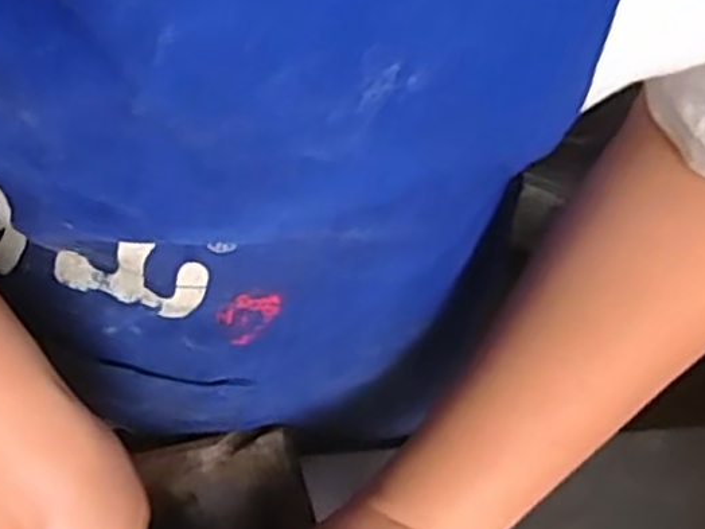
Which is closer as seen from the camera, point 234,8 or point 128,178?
point 234,8

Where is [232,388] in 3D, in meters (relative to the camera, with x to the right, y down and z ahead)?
(-0.057, 0.058, 0.412)

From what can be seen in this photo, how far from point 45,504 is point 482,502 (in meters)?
0.195

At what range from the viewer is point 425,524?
1.314 ft

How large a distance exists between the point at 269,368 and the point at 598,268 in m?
0.140

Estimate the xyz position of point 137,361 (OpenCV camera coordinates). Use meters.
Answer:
(-0.100, 0.044, 0.399)

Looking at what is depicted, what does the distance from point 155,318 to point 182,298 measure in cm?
2.9

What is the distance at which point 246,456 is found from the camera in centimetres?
46.7

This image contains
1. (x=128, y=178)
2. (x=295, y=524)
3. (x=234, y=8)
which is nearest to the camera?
(x=234, y=8)

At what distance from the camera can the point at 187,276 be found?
14.01 inches

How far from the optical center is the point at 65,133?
0.228 metres

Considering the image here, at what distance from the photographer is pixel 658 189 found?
0.373m

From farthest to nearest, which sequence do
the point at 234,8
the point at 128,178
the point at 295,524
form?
the point at 295,524 → the point at 128,178 → the point at 234,8

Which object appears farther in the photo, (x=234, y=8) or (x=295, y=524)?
(x=295, y=524)

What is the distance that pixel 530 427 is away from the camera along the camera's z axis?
39.5 centimetres

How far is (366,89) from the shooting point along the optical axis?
19.8 cm

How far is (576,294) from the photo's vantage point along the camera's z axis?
0.387m

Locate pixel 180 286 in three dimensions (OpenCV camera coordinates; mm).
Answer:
(-71, 9, 360)

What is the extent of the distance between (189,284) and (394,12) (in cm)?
19.3

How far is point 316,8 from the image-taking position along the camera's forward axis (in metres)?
0.183
